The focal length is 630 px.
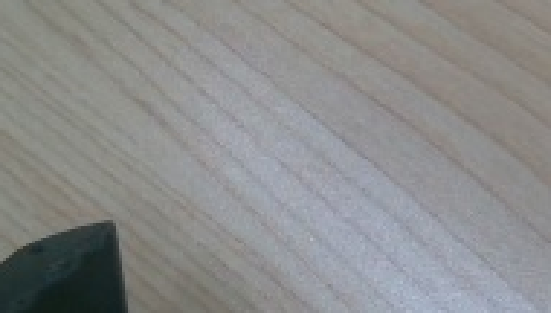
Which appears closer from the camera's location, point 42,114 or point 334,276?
point 334,276

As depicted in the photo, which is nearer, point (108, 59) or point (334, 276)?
point (334, 276)

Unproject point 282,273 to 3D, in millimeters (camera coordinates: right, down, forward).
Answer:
(1, 19, 102)

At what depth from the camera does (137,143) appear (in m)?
0.12

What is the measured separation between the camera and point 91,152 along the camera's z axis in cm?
12.0

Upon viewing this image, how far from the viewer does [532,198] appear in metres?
0.10

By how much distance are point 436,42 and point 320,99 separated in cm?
2.6

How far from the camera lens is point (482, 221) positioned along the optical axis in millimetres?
102

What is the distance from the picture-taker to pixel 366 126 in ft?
0.38

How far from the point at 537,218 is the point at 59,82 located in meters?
0.09

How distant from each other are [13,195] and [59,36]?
3.6 centimetres

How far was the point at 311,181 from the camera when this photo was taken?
110mm

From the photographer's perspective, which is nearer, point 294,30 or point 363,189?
point 363,189

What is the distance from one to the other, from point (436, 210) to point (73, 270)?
0.06 m

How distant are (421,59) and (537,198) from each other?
0.04 m

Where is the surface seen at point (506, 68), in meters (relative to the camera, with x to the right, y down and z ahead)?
(0.044, -0.017, 0.117)

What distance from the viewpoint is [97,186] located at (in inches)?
4.57

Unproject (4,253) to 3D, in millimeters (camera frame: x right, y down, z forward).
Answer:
(-44, 16, 112)

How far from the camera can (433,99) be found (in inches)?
4.54

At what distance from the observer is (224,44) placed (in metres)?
0.13
